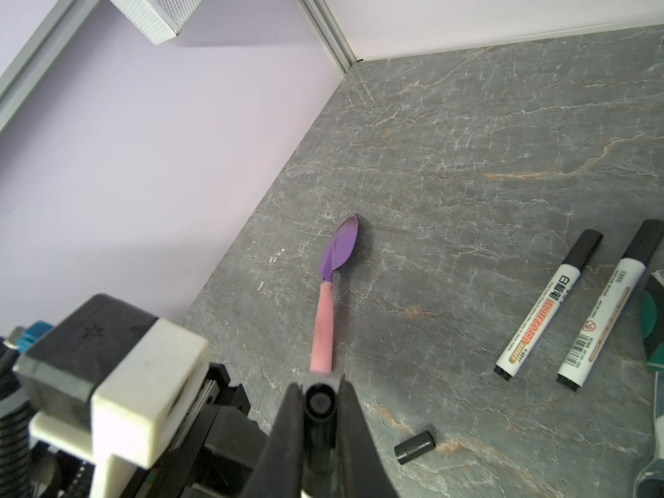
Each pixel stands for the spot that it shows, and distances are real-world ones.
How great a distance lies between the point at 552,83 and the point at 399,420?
0.381 meters

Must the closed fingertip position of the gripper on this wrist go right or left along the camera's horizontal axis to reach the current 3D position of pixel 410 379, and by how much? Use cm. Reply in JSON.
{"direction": "right", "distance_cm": 8.2}

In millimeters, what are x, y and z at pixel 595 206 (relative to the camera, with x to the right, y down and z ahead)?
(230, -35, 259)

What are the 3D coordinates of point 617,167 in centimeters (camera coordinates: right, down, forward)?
(25.2, -6.8, 26.2)

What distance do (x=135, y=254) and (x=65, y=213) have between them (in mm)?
120

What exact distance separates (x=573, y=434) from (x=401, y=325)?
5.70 inches

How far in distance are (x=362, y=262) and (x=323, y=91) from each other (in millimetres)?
431

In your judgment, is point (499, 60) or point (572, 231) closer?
point (572, 231)

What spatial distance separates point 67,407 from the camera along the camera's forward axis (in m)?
0.079

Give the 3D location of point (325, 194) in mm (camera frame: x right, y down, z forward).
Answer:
(-12, -89, 477)

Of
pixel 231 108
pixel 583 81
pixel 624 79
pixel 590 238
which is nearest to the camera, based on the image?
pixel 590 238

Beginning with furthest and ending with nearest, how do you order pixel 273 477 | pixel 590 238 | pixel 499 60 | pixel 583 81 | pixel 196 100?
pixel 196 100 → pixel 499 60 → pixel 583 81 → pixel 590 238 → pixel 273 477

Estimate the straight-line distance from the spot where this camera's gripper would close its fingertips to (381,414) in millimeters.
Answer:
221

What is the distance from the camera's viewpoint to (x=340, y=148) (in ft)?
1.670

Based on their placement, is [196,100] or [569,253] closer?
[569,253]

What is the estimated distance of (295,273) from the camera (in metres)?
0.439

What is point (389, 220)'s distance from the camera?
1.238 ft

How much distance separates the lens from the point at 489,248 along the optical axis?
0.960 feet

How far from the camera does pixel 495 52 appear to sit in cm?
39.5

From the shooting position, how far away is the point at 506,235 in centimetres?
29.0

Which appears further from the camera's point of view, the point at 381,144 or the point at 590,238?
the point at 381,144

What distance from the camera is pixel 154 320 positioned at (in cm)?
10.2

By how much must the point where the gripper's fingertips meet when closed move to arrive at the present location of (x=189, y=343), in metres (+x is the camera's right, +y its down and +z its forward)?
(-0.047, -0.016, 0.004)

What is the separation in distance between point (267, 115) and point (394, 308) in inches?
17.83

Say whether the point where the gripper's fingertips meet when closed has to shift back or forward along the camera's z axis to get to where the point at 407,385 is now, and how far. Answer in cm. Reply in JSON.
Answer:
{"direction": "forward", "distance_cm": 18.6}

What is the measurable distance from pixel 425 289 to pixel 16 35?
23.57 inches

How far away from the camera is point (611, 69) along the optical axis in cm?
30.0
